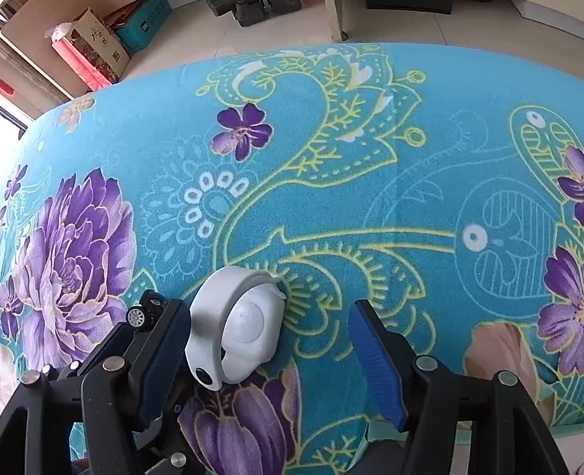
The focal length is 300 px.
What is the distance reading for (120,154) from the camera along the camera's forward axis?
0.22 meters

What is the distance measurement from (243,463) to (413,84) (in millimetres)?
254

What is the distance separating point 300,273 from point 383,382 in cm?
8.9

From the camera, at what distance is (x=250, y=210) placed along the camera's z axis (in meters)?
0.17

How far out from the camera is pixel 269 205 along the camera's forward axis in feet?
0.56

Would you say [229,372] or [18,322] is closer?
[229,372]

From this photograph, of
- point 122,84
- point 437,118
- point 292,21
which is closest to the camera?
point 437,118

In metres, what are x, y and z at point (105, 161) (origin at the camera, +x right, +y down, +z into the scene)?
(-0.167, -0.068, 0.226)

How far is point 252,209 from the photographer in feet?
0.57

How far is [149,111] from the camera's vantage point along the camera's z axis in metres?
0.23

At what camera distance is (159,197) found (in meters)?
0.20

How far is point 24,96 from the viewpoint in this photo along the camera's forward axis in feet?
2.77

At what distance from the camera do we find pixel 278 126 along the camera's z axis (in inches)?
7.17

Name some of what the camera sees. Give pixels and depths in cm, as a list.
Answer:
- white watch (239, 332): 13.3 cm

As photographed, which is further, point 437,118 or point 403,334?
point 437,118

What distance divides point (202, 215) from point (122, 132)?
13.8cm

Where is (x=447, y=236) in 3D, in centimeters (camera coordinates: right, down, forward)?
(8.2, 0.0, 14.2)

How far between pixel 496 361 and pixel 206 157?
214 mm
